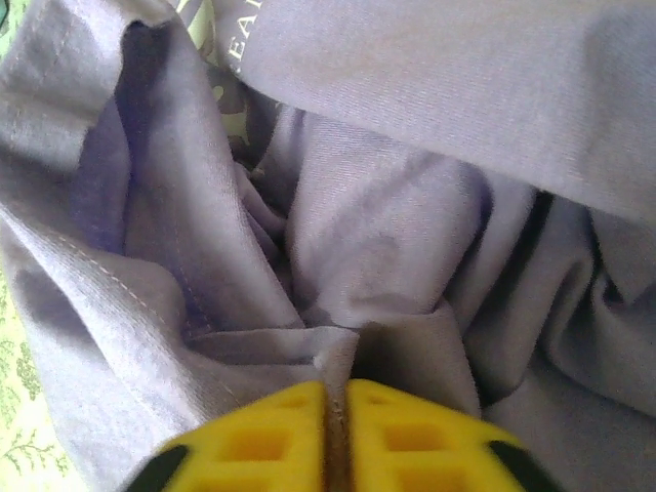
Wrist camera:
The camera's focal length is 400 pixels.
(1) Work out how far the purple cloth at pixel (378, 237) is from the camera's viewpoint. Give it in cm.
Solution: 10.2 cm.
(2) Which is further into the scene, the spot at (232, 165) or the spot at (571, 319)?
Solution: The spot at (232, 165).
(3) Could you tell me how far apart the spot at (232, 165) and the spot at (402, 208) really are, in cm?
Solution: 5.2 cm.
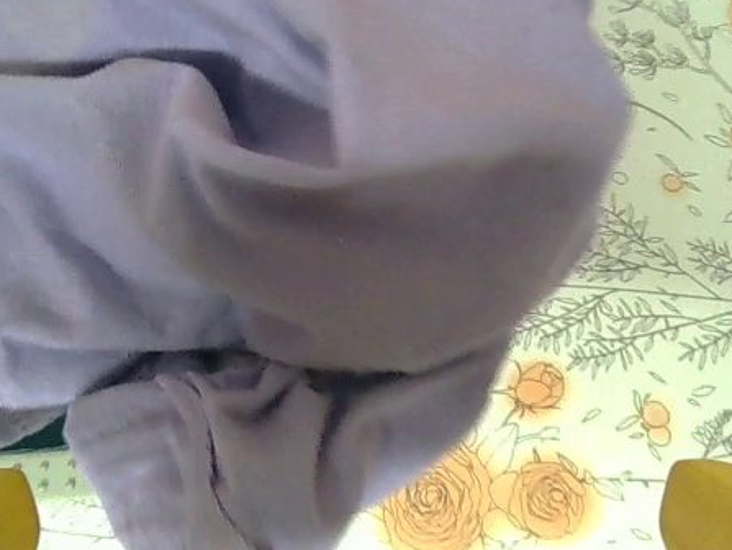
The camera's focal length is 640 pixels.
(4) Work out how far the spot at (333, 421) is from the camera's viewpoint. Give it in cm.
Solution: 13.4 cm.
(5) Could you tell me how far apart the spot at (159, 125) and the spot at (333, 421) really are, in cm?
Solution: 7.1 cm.
